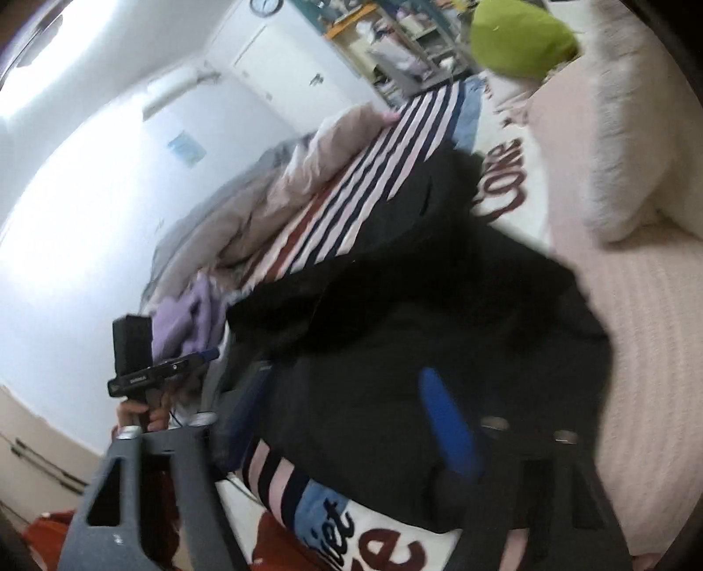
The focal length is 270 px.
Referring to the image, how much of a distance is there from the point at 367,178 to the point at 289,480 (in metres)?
0.72

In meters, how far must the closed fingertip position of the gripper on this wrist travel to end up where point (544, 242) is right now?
0.28

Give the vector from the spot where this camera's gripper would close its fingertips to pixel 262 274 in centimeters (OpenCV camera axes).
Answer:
(-24.7, -10.4, 63.6)

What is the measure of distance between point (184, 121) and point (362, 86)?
2023mm

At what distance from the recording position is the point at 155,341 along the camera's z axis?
0.46 meters

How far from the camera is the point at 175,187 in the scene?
2120 mm

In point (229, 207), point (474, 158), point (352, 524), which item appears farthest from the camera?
point (229, 207)

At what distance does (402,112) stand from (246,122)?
267.3 cm

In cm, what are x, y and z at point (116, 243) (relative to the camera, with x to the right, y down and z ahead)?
(-203.8, -47.2, 171.1)

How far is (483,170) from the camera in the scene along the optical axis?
1.315 ft

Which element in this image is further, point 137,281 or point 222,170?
point 222,170

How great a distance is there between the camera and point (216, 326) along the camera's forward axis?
530mm

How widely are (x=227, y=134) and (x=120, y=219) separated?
1.58 meters

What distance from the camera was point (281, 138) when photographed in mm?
3036

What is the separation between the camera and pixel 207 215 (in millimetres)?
732

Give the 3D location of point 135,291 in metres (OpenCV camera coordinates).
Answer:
(-1.849, -0.050, 1.843)

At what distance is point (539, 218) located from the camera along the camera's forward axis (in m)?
0.27

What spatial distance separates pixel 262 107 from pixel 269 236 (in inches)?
122.66

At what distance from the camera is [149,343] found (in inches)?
12.77

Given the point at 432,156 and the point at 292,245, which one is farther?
the point at 292,245

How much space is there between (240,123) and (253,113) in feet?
0.94

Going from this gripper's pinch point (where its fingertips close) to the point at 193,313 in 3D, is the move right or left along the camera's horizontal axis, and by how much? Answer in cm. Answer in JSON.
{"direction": "left", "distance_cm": 33.3}

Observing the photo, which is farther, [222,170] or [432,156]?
[222,170]

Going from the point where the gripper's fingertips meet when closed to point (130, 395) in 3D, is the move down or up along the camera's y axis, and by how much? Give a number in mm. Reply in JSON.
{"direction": "down", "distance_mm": 97}

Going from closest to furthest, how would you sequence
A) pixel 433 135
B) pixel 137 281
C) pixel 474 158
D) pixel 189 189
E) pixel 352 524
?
pixel 352 524 < pixel 474 158 < pixel 433 135 < pixel 137 281 < pixel 189 189

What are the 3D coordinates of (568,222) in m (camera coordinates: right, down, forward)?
(0.228, -0.076, 0.197)

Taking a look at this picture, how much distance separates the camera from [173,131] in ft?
6.70
